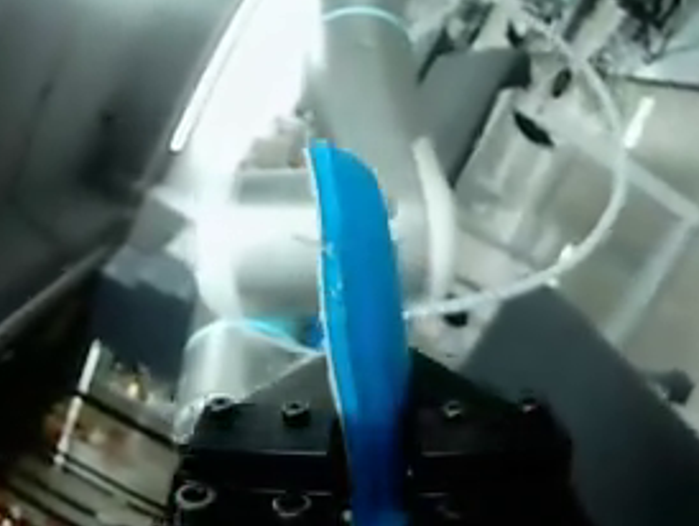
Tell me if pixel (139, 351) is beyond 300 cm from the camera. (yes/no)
no
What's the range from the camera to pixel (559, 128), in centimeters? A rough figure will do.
121 cm
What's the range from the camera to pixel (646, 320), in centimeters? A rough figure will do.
139 cm
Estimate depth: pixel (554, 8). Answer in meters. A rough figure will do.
2.85 m
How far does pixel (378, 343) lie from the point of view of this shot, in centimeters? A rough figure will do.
10 cm
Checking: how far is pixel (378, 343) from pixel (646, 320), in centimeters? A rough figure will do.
156 cm
